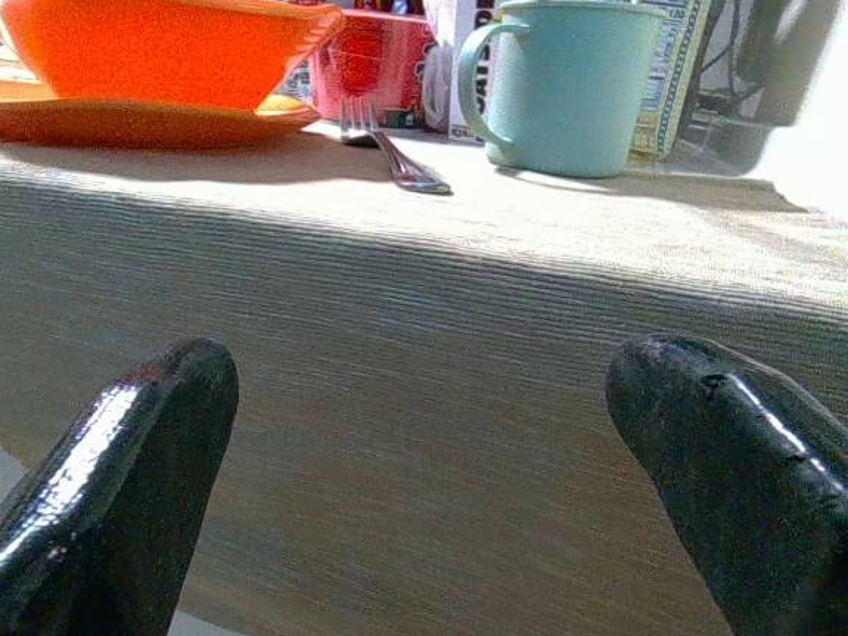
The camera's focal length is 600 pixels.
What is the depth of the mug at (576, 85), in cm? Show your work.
Real span ≈ 9.5 cm
Endpoints: (459, 67), (642, 96)
Apparent span = √((642 - 459)² + (96 - 67)²) = 185 px
Distance = focal length × real span / apparent span = 600 × 9.5 / 185 = 30.8 cm
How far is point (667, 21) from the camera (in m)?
0.41
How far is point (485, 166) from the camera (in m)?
0.31
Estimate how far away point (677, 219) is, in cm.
21.4
